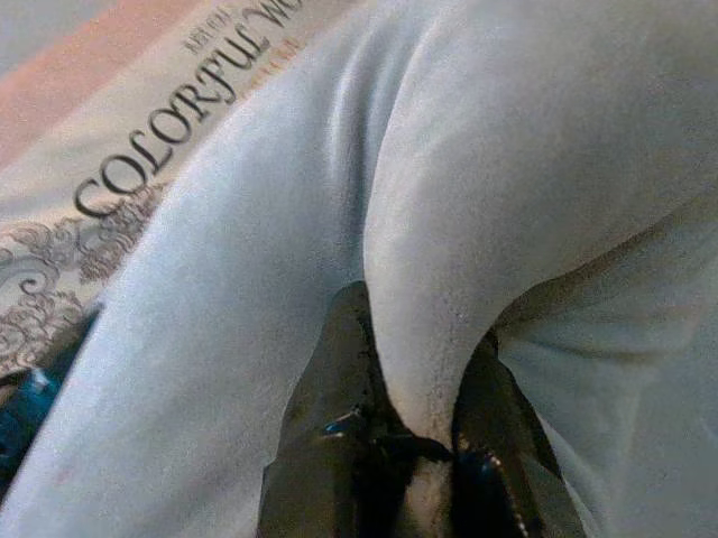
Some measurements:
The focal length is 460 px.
> For this image, determine the depth of point (460, 361). [mm]
Around 63 mm
> Pick the nearer of point (451, 252) and point (261, 205).
Point (451, 252)
> Point (460, 361) to point (166, 334), how far? [mm]
Around 64 mm
> Find the depth of point (166, 334). [mm]
Around 96 mm
> Which is farther from the spot the photo was taken from, point (466, 177) or point (223, 287)?
Point (223, 287)
> Give me the depth of point (286, 235). [mm]
Around 100 mm
> Give an estimate of the distance between point (466, 177) and point (286, 235). [mm]
Around 48 mm
